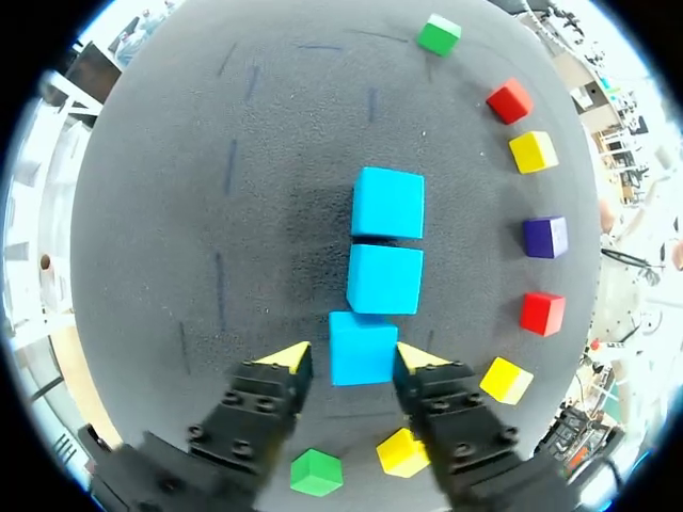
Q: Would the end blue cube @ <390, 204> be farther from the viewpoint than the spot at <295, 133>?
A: No.
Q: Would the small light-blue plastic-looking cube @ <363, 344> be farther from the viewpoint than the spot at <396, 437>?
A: No.
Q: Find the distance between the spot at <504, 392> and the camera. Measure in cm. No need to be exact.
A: 12 centimetres.
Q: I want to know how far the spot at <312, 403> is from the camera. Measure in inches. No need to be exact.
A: 5 inches.
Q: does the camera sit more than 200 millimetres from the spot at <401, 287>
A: No.
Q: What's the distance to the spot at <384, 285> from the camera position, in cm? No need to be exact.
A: 10 centimetres.
